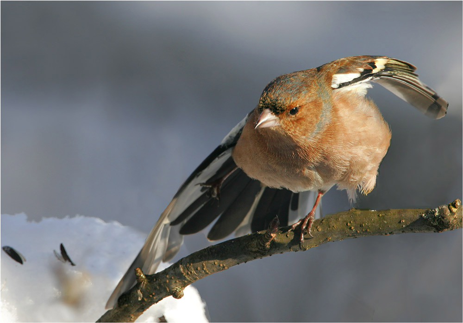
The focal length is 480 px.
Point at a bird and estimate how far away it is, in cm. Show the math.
Location: (288, 155)
Endpoints: (108, 300), (413, 69)
Apparent size = sqrt((413 - 108)**2 + (300 - 69)**2) = 383 px
Physical size ~ 16.0 cm
Distance from the camera = focal length * physical size / apparent size = 480 * 16.0 / 383 = 20.1 cm
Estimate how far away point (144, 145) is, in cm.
28.3
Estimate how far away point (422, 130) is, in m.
0.275
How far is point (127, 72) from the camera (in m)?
0.293
